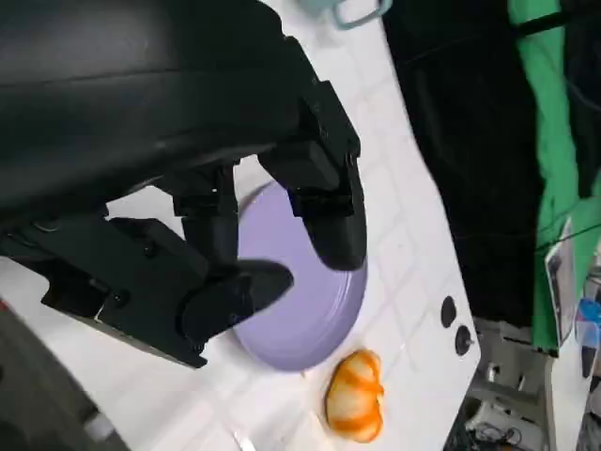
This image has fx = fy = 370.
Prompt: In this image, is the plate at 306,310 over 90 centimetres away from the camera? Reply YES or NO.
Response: NO

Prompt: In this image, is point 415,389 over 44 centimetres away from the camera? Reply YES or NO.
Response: YES

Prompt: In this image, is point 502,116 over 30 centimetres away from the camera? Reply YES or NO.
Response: YES

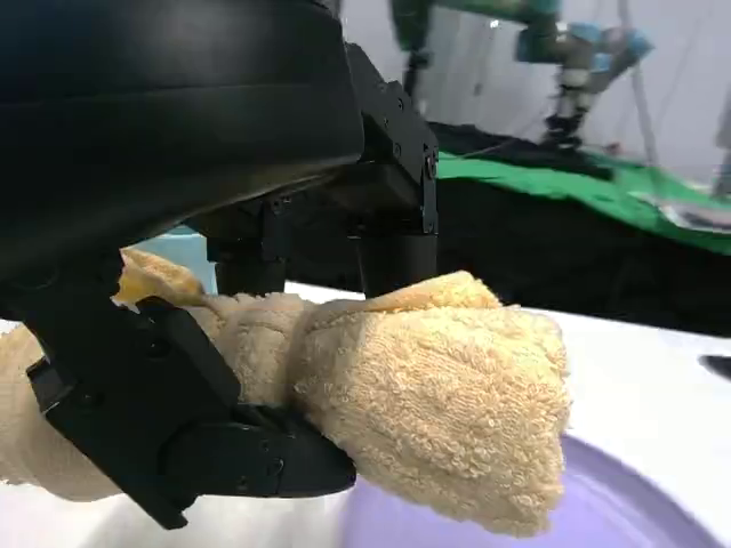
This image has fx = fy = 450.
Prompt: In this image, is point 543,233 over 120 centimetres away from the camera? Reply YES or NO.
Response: NO

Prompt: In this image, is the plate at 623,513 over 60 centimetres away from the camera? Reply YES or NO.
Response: NO

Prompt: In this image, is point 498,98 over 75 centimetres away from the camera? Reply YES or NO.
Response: YES

